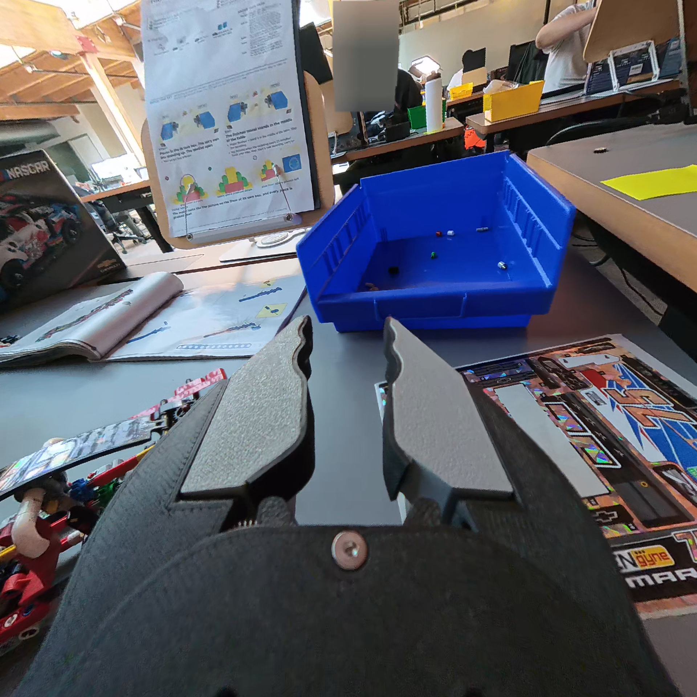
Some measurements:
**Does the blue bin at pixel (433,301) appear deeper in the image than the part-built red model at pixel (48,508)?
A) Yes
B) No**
A) Yes

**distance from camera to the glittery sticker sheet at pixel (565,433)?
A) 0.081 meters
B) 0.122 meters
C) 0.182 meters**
C) 0.182 meters

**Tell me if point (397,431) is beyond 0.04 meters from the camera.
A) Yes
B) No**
A) Yes

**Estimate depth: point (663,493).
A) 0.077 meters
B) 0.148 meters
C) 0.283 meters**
B) 0.148 meters

